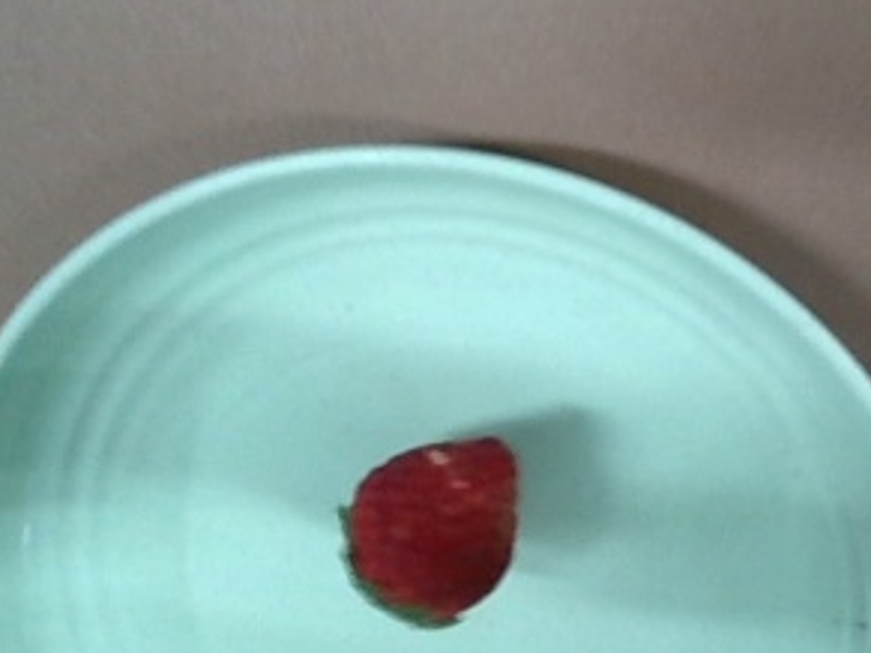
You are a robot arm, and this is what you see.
**From this vantage point, how far off is the small red strawberry?**
About 194 millimetres.

**Would you say the small red strawberry is wider than 60 millimetres? Return a boolean.**
False

